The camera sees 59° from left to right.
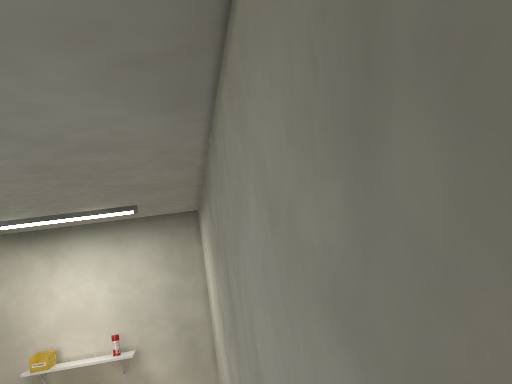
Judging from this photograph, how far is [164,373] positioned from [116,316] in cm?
67.1

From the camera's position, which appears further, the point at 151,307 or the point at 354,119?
the point at 151,307

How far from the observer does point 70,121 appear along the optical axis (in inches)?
59.65

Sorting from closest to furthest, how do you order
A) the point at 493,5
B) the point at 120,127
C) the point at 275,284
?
the point at 493,5 → the point at 275,284 → the point at 120,127

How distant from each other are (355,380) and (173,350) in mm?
3904

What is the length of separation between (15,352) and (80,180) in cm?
237.5

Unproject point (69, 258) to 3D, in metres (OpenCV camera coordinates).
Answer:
(-1.697, 0.605, 4.074)

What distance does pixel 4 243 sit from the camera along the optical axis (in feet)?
13.169

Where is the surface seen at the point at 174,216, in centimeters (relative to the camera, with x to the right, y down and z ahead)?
(-77.8, 23.4, 427.7)

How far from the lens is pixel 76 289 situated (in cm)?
403.8

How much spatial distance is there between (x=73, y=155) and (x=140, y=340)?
261.8 cm

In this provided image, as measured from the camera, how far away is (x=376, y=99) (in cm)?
34.8

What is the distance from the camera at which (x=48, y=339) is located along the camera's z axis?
3.935m

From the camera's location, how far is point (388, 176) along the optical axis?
0.344 meters

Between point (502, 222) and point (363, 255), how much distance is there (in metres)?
0.190

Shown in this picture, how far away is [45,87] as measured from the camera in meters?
1.234

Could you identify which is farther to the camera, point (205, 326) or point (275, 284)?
point (205, 326)

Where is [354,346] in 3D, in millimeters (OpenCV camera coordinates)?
(102, 160, 463)

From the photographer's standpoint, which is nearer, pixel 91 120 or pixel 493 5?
pixel 493 5

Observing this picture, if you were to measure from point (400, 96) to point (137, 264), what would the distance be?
13.423 feet

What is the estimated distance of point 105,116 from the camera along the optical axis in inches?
59.69

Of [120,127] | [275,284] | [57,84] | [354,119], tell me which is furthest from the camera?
[120,127]

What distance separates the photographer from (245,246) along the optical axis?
47.60 inches
